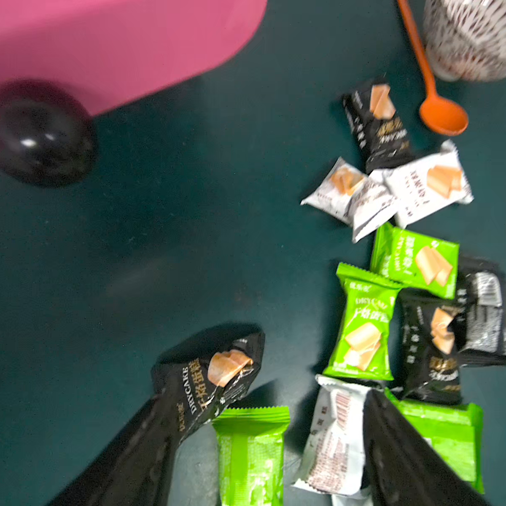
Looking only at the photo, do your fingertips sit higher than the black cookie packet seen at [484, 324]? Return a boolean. False.
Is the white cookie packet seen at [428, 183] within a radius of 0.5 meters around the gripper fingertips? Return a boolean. True
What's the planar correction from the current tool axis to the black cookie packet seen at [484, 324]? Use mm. Right by 165 millimeters and down by 61 millimeters.
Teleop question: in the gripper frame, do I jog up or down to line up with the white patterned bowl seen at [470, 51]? Up.
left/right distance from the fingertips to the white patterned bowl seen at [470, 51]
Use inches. Right by 6.3 inches.
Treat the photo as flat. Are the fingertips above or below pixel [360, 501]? Above.
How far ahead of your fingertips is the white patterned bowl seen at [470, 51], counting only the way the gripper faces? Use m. Approximately 0.207 meters.
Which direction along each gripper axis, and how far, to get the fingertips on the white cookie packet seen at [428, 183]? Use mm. Right by 134 millimeters, up by 24 millimeters and forward by 176 millimeters.
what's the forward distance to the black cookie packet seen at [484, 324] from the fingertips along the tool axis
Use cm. Approximately 10.7 centimeters.
